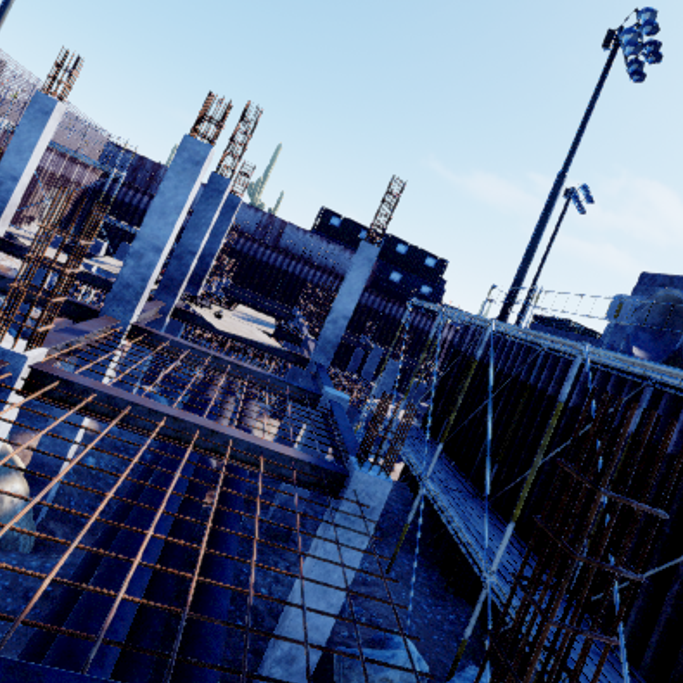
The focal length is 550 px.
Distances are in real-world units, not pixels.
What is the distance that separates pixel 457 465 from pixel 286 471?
8215 millimetres

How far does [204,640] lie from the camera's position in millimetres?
8355

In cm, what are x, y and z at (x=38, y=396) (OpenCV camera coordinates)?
(-348, 58, 725)

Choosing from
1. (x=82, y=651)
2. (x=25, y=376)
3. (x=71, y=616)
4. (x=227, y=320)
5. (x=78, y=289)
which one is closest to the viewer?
(x=82, y=651)

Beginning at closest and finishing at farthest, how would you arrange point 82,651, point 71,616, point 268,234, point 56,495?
point 82,651 → point 71,616 → point 56,495 → point 268,234

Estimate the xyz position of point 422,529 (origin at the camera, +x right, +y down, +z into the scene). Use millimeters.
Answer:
(2346, 5055, 15602)

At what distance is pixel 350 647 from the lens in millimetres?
10128

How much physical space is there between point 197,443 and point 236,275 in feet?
113

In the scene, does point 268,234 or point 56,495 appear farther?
point 268,234

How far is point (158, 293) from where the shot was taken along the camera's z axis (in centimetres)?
1728

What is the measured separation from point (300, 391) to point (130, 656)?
21.3ft

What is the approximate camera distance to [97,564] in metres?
9.15

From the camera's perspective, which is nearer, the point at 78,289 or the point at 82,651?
the point at 82,651

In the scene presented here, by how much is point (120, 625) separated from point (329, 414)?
5.75 meters

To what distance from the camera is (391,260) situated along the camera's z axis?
47.6 metres

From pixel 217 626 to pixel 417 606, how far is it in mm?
5032

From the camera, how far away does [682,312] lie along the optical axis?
34.9 ft

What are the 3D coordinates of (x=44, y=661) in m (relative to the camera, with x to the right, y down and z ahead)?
(-2.91, 3.16, 6.51)

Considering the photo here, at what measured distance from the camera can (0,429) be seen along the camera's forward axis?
7.89 metres

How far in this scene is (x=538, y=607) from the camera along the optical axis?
3.35 m

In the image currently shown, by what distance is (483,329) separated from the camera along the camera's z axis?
54.9 feet

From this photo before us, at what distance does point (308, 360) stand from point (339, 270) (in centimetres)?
2725

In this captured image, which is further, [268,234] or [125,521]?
[268,234]
